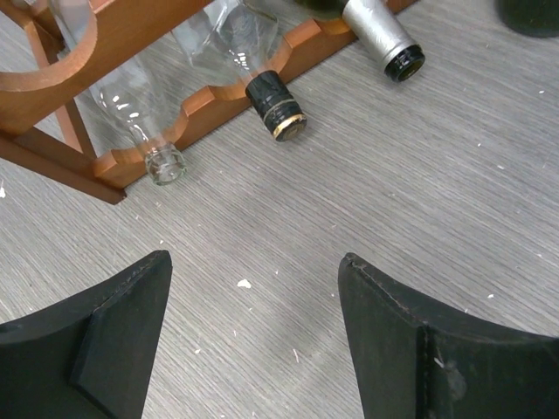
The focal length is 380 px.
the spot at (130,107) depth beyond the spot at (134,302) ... 19.3 centimeters
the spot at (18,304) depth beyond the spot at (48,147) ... 7.5 centimeters
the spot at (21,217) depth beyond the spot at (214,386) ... 8.1 centimeters
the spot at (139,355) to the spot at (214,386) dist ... 18.9 centimeters
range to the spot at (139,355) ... 11.0 centimeters
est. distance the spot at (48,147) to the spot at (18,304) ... 17.0 centimeters
